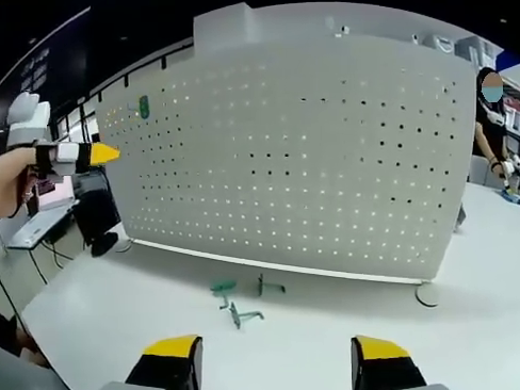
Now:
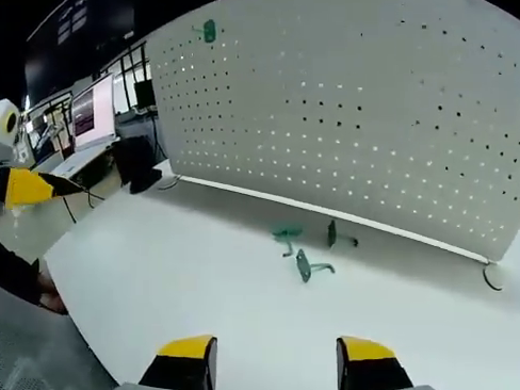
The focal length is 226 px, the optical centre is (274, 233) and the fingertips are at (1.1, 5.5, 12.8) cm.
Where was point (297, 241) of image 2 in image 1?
[231, 293]
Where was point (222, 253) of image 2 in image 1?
[170, 309]
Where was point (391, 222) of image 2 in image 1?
[320, 265]
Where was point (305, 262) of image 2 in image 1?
[236, 313]
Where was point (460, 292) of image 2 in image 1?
[393, 316]
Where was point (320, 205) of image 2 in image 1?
[252, 258]
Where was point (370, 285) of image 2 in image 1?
[297, 325]
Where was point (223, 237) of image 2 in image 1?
[170, 295]
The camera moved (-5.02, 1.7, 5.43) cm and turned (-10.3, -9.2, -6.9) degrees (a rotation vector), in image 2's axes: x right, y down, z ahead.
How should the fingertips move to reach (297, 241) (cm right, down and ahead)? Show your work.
In image 1: (231, 293)
Lens distortion: small
Corrected for the turn = (231, 293) rotated by (10.3, 9.2, 6.9) degrees = (264, 247)
Shift in x = 264 − 297 = -33 px
Pixels from centre = 264 − 274 = -10 px
Depth = (focal length × move right − pixels from centre × move ahead) / shift = (226 × (-5.02) − (-10) × 5.43) / (-33) = (-1134.52 − (-54.3)) / (-33) = -1080.22 / (-33) = 32.7 cm
Right of the camera = (x − centre x) × depth / focal length = (297 − 274) × 32.7 / 226 = 3.3 cm
Down from the camera = (y − centre y) × depth / focal length = (241 − 233) × 32.7 / 226 = 1.2 cm
From the fingertips = (right, down, depth) − fingertips = (3.3, 1.2, 32.7) − (1.1, 5.5, 12.8) = (2.2, -4.3, 19.9) cm
Is that point where the fingertips would close? no
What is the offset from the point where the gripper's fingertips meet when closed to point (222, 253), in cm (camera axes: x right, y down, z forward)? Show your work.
In image 1: (170, 309)
Lens distortion: too large to triangulate
Depth by eye ≈ 31.1 cm
Right of the camera ≈ -7.3 cm
Down from the camera ≈ 2.8 cm
From the fingertips = (right, down, depth) − fingertips = (-7.3, 2.8, 31.1) − (1.1, 5.5, 12.8) = (-8.4, -2.7, 18.3) cm
Is that point where the fingertips would close? no
